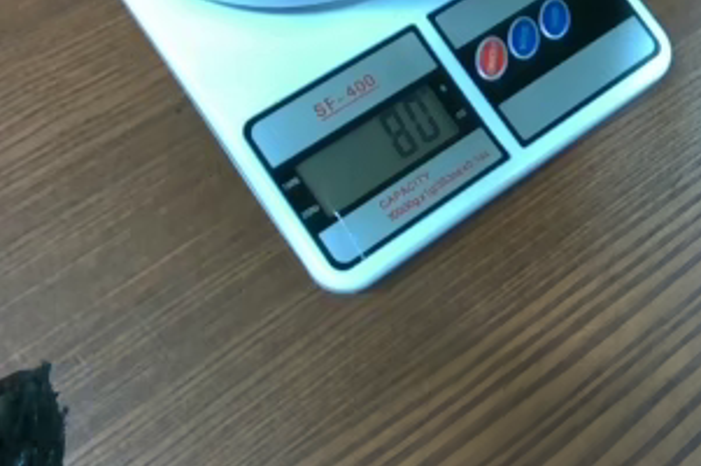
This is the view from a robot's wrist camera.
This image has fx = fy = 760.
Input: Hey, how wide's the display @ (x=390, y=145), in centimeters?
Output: 2.0 centimeters
